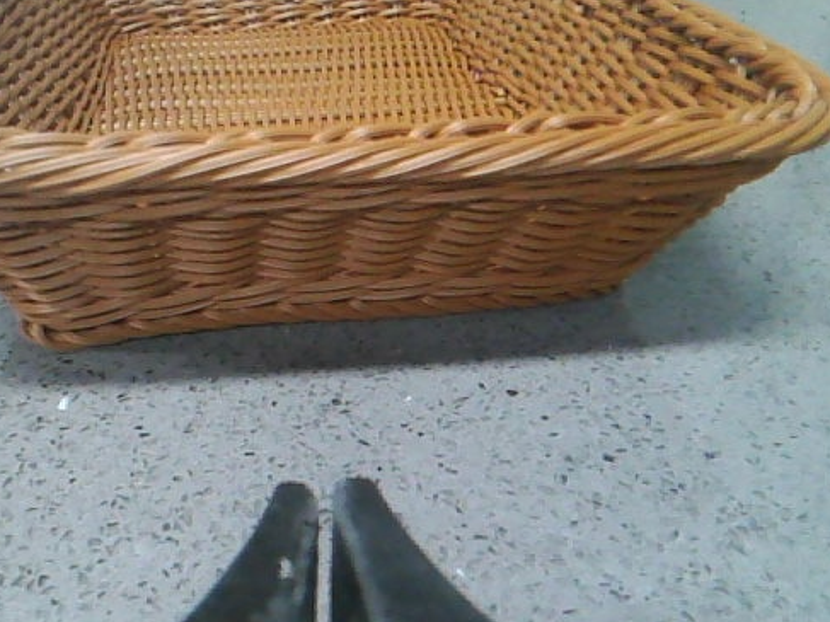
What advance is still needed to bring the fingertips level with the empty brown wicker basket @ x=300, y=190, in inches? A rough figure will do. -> 4
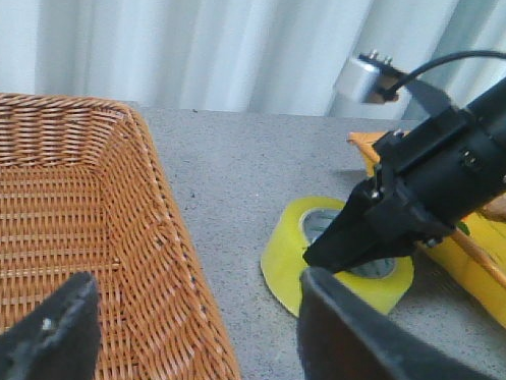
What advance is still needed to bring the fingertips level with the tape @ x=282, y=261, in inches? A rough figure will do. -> 10
